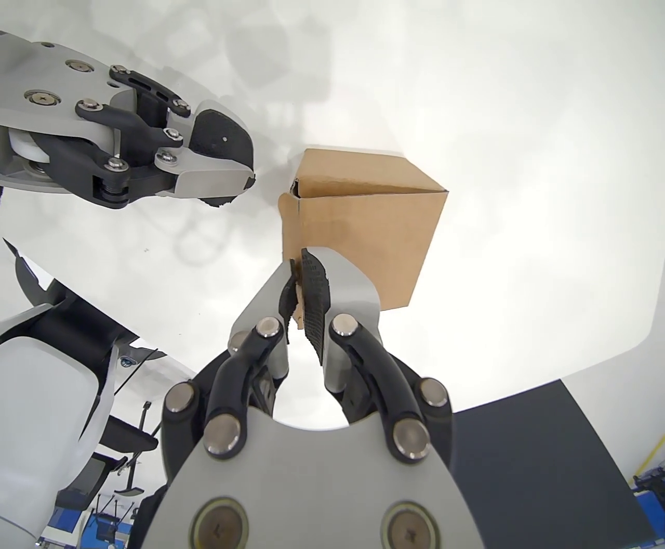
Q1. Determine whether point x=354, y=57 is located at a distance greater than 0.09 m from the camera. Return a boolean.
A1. True

